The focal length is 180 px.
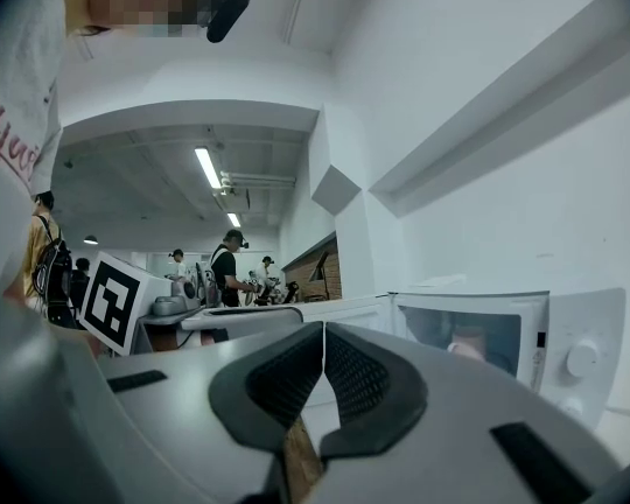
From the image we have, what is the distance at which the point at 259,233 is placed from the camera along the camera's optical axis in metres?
5.268

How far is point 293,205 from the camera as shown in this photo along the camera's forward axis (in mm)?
3291

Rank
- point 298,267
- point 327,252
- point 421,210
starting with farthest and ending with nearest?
point 298,267
point 327,252
point 421,210

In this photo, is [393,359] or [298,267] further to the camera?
[298,267]

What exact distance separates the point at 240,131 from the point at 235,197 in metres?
1.833

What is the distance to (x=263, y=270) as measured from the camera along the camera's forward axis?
372.8cm

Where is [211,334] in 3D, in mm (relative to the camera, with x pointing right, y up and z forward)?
(-84, -68, 128)

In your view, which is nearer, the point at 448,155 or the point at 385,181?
the point at 448,155

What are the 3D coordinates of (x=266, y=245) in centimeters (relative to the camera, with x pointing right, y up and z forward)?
(-147.6, 18.7, 527.6)

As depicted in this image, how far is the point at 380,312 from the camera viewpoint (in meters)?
0.412

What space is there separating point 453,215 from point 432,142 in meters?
0.280

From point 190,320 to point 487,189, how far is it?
2.487 ft

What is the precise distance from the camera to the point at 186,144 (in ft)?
7.879

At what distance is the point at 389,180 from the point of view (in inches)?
28.97

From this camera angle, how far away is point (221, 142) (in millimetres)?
2181

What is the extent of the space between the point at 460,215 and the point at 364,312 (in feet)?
1.660

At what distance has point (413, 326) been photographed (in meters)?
0.433

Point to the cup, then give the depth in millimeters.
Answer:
[467,349], 274 millimeters
